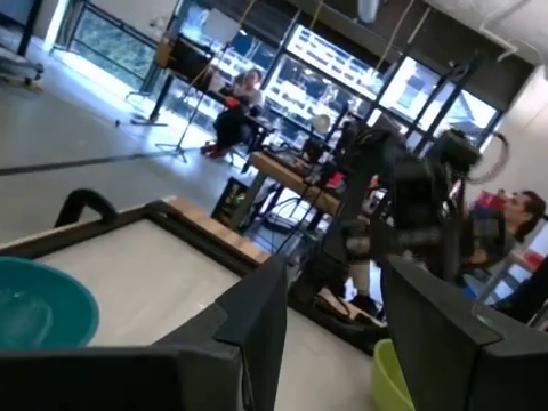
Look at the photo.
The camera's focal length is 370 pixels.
* **jaw tip to the teal bowl seen at (0, 314) distance:** 0.43 metres.
